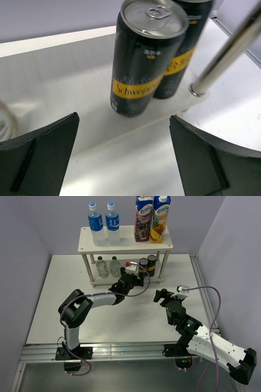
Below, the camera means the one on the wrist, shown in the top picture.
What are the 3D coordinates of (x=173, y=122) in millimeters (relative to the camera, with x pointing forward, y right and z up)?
(135, 37, -20)

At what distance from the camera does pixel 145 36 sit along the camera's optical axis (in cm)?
11.3

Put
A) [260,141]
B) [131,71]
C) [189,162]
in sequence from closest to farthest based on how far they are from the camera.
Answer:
[189,162]
[131,71]
[260,141]

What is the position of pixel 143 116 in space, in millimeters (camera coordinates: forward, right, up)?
(240, 21, -26)

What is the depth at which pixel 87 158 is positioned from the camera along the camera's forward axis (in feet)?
0.855

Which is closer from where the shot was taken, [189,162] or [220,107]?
[189,162]

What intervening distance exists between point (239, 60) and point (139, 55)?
1.416 feet

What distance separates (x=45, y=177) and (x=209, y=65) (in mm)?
234

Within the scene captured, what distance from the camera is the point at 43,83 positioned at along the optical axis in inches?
9.64

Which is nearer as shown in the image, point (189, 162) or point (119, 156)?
point (189, 162)

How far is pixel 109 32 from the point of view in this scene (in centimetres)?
41.5

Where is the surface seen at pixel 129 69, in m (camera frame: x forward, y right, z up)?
(0.143, 0.000, 0.027)

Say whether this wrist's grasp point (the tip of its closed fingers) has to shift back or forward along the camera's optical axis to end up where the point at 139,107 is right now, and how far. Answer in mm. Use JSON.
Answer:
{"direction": "forward", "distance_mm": 55}

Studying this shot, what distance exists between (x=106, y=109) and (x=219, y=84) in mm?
293

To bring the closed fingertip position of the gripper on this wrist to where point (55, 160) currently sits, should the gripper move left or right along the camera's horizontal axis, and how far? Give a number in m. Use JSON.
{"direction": "left", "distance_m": 0.043}

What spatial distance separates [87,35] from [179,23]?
1.079 ft

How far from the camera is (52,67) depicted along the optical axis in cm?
26.1

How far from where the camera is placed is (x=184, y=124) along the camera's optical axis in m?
0.115

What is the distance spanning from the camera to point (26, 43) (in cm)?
36.0

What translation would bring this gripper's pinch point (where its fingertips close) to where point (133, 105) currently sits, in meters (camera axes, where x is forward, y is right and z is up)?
(0.046, 0.010, 0.010)

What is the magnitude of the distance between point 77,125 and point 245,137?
33.5 centimetres

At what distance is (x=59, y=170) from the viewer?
0.366 feet

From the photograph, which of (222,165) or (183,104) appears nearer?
(222,165)

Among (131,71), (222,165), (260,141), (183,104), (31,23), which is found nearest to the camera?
(222,165)

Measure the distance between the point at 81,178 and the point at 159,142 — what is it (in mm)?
144

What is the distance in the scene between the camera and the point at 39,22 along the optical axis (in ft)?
1.163

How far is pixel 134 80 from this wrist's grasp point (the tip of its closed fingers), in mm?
37
